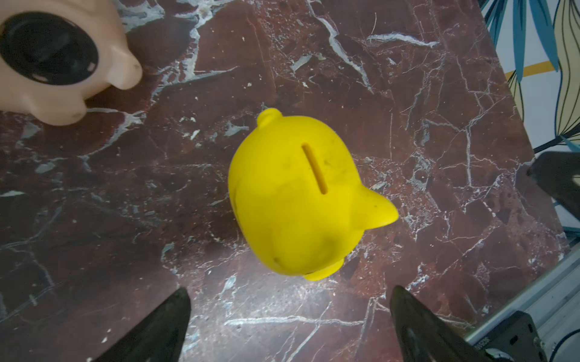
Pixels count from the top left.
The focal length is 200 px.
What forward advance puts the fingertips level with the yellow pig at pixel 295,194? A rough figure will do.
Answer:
around 4 centimetres
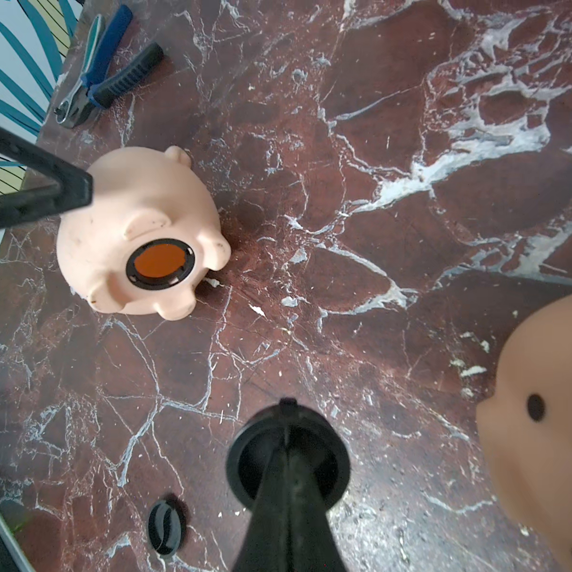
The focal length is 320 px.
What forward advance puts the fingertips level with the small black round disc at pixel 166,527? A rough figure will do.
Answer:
around 8 centimetres
